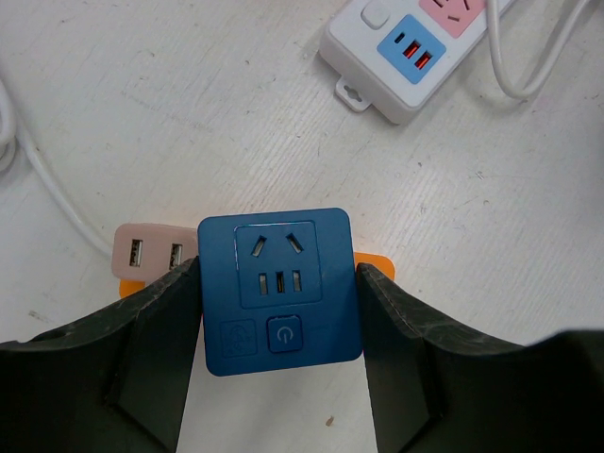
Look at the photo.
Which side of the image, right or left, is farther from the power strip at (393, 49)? left
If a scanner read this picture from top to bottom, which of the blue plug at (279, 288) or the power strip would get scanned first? the power strip
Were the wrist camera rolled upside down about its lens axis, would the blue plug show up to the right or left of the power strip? right
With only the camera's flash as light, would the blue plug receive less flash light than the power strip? no
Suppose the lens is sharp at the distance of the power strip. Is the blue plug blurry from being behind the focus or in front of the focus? in front of the focus
